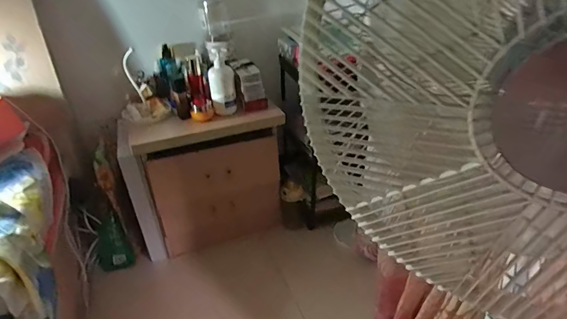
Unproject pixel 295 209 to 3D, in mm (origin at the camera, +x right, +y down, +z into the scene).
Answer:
(45, 185, 1287)

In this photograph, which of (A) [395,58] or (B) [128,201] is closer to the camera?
(A) [395,58]

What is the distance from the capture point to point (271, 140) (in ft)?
3.583

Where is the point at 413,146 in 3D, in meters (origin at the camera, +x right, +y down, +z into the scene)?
(0.094, -0.009, 0.252)

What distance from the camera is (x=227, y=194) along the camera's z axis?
1.152 m

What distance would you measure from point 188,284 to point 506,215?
4.059ft

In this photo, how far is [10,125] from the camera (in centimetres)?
81.9

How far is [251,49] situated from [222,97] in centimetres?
34.2

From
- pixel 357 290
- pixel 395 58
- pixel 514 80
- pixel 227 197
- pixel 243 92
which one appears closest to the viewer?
pixel 514 80

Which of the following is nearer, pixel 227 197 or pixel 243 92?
pixel 243 92

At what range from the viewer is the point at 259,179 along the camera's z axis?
1152 millimetres

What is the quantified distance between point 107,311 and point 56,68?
79.8cm

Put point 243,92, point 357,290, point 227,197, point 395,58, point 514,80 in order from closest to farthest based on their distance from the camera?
point 514,80 < point 395,58 < point 243,92 < point 227,197 < point 357,290

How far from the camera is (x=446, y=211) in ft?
0.861

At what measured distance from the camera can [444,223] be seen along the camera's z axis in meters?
0.268

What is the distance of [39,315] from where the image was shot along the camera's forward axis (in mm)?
563

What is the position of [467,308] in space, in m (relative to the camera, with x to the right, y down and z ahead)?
(0.256, 0.208, 0.486)

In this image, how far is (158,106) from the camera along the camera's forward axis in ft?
3.508

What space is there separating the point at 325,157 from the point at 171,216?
3.135ft

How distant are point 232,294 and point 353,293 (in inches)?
18.21

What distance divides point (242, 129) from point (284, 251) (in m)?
0.555

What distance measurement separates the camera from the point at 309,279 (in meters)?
1.354

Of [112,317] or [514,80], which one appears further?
[112,317]
